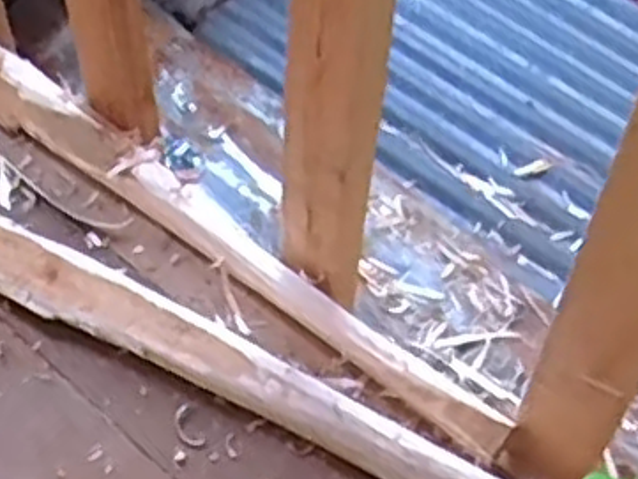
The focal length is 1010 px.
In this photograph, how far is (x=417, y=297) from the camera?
1.294 meters

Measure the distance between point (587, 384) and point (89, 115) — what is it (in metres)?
0.417

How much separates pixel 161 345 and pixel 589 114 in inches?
45.13

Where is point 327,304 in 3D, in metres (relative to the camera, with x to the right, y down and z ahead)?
(0.006, 0.044, 0.692)

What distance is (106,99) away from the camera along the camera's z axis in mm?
765

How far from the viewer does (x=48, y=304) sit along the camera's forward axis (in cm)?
67.3

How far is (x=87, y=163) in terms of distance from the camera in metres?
0.785

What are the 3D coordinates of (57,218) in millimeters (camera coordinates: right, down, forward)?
(-198, -16, 760)

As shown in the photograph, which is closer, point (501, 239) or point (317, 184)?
point (317, 184)

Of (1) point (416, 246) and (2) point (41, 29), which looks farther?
(1) point (416, 246)

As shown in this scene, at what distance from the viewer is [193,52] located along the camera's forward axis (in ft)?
5.009

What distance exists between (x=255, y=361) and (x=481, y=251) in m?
0.780

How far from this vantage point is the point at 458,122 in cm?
156.0

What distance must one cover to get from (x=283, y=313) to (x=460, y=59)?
1.038 m

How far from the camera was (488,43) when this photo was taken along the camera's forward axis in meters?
1.700

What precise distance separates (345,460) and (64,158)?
0.336 metres

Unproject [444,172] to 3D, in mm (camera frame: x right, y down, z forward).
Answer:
(185, -100, 1506)

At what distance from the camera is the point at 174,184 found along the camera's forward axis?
73.8 cm

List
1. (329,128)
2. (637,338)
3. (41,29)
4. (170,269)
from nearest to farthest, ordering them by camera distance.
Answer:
(637,338) < (329,128) < (170,269) < (41,29)

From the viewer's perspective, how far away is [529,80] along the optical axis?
5.503ft

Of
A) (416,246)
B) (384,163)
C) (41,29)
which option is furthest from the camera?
(384,163)

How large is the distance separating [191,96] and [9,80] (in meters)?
0.650
